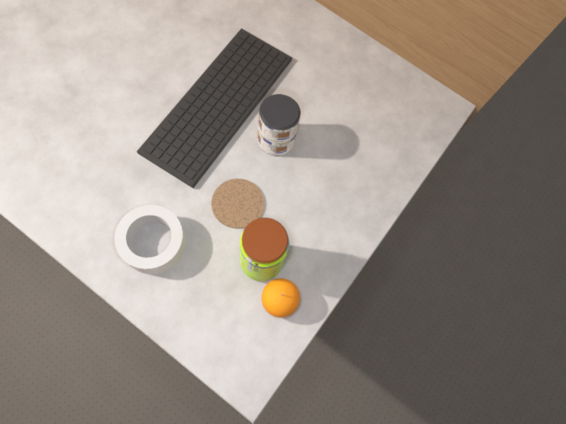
<question>Calculate the distance from the coaster @ (237,203) to the surface at (291,103). Use cm.</question>
<answer>Best guess: 20.9 cm.</answer>
<question>ok so the surface at (514,156) and the can @ (278,124), which one is further away from the camera in this shot</question>
<answer>My answer is the surface at (514,156).</answer>
<question>Distance of the coaster @ (237,203) from the lens, in cm?</question>
<answer>Around 84.5 cm.</answer>
<question>What distance is the keyboard @ (214,108) from the camera at, in cm?</question>
<answer>I'd estimate 89.5 cm.</answer>
<question>need distance the can @ (278,124) to the keyboard @ (214,108)
Use cm.</question>
<answer>That's roughly 17.7 cm.</answer>
